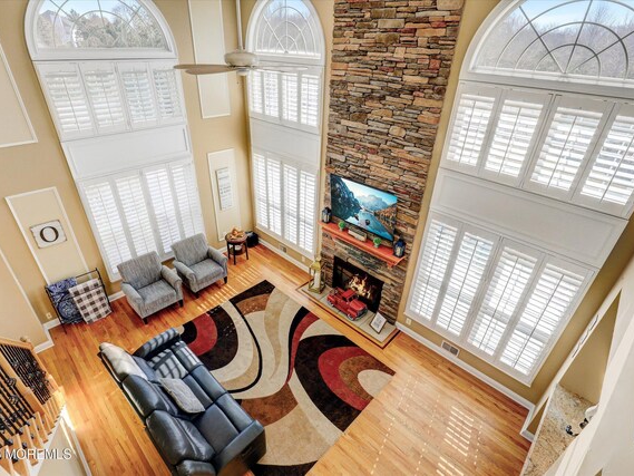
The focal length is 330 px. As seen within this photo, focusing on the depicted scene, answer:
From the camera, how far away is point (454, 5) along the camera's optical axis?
12.8 feet

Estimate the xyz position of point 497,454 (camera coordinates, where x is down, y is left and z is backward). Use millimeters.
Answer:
(2820, -2355, -4333)

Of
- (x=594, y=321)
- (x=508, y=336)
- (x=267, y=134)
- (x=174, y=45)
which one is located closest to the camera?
(x=594, y=321)

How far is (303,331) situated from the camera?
6004mm

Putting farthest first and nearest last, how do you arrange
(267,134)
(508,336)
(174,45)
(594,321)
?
(267,134) > (174,45) > (508,336) > (594,321)

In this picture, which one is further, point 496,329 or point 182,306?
point 182,306

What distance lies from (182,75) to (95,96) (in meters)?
1.50

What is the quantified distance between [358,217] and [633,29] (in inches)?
152

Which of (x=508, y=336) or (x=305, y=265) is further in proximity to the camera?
(x=305, y=265)

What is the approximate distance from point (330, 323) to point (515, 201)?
367cm

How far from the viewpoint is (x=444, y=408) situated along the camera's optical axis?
4.86 m

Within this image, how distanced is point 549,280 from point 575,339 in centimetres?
80

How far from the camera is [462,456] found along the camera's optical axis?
429 centimetres

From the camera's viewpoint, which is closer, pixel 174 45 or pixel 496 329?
pixel 496 329

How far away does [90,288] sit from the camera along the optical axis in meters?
5.81

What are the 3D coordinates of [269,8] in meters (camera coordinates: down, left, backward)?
(-4.12, 0.86, -5.94)

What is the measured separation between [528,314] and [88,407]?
619 cm

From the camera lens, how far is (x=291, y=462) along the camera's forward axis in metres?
4.15

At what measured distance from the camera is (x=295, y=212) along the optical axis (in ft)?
23.3

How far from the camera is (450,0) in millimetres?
3889

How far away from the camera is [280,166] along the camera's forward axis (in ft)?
22.8

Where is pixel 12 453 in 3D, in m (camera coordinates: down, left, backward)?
(1.57, 2.22, -2.42)

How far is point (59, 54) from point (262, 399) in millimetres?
5764
